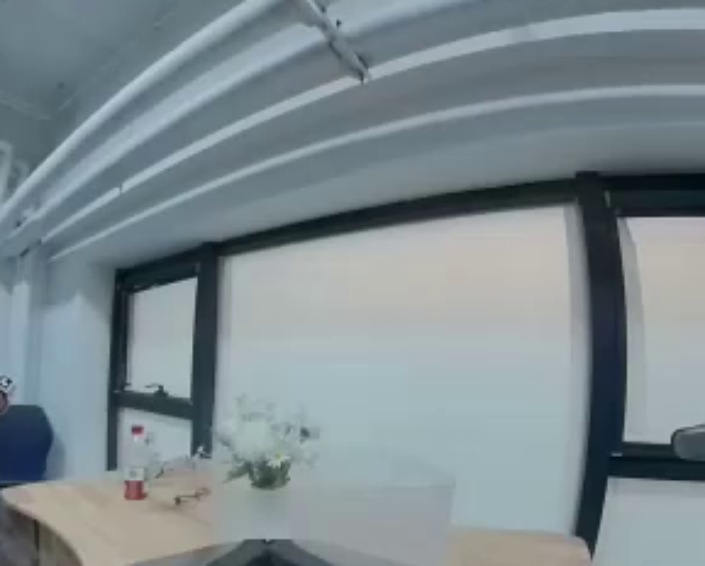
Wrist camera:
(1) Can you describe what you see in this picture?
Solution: A room with white pipes along the ceiling and dark-framed windows, with a wooden table below holding a bottle and a bunch of white flowers.
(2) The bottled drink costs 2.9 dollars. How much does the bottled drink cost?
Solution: 2.9 dollars
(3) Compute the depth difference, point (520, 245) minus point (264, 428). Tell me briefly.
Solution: Relative to point (264, 428), point (520, 245) is further back by 0.84m.
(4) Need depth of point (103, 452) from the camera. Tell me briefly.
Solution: Point (103, 452) lies at roughly 1.79m from the camera.
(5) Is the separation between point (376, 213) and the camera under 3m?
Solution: Yep.
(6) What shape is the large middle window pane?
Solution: Roughly rectangular
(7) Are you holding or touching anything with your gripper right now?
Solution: I can't see my gripper holding or touching anything in this view.
